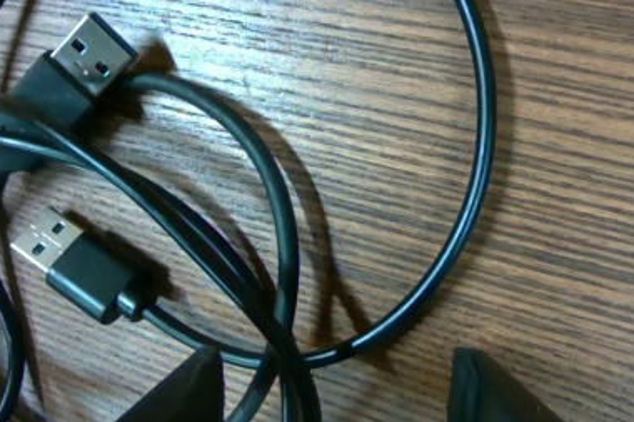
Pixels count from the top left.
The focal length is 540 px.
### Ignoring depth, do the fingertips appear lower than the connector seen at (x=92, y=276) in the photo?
Yes.

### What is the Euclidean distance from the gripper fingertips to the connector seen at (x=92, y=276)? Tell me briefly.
Straight-line range from the fingertips to the connector seen at (x=92, y=276): 5.8 centimetres.

